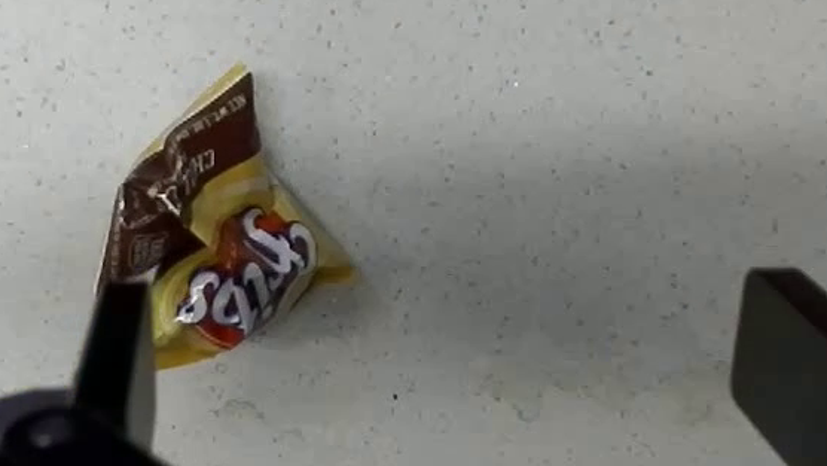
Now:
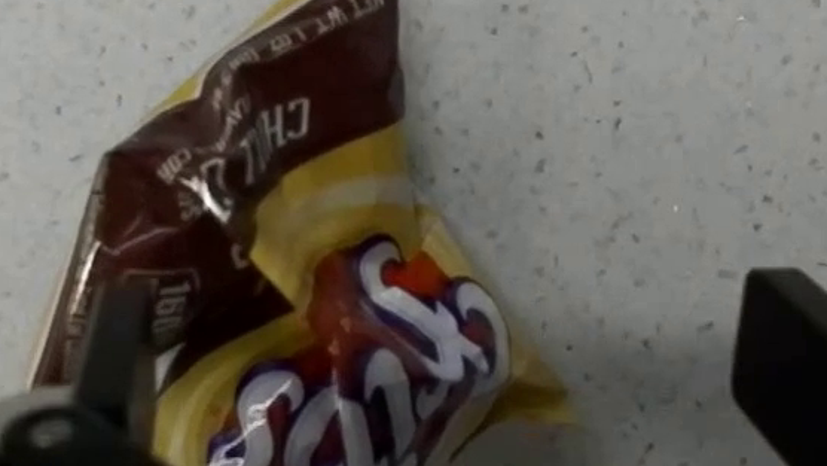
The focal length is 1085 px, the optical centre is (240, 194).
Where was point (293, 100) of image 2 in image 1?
[206, 151]
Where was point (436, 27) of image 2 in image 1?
[280, 90]
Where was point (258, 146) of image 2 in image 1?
[191, 175]
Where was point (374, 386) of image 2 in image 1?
[247, 279]
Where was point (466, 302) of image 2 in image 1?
[294, 234]
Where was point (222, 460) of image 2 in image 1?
[183, 314]
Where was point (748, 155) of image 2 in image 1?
[440, 145]
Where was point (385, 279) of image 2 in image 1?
[255, 225]
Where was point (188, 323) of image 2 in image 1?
[163, 255]
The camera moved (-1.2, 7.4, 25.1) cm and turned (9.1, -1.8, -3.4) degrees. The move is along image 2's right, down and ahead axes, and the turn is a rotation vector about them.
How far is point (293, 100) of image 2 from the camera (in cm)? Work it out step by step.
Match in image 1: (206, 151)
Lens distortion: small
Without the rotation = (206, 151) rotated by (-9.1, 1.8, 3.4) degrees = (238, 323)
Parallax in y = 323 - 100 = 223 px
Pixels from centre = 323 - 194 = 129 px
Depth = (focal length * move down - pixels from centre * move ahead) / parallax = (1085 * 7.4 - 129 * 25.1) / 223 = (8029 - 3237.9) / 223 = 4791.1 / 223 = 21.5 cm
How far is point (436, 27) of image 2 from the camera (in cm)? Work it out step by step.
Match in image 1: (280, 90)
Lens distortion: small
Without the rotation = (280, 90) rotated by (-9.1, 1.8, 3.4) degrees = (315, 266)
Parallax in y = 266 - 27 = 239 px
Pixels from centre = 266 - 194 = 72 px
Depth = (focal length * move down - pixels from centre * move ahead) / parallax = (1085 * 7.4 - 72 * 25.1) / 239 = (8029 - 1807.2) / 239 = 6221.8 / 239 = 26.0 cm
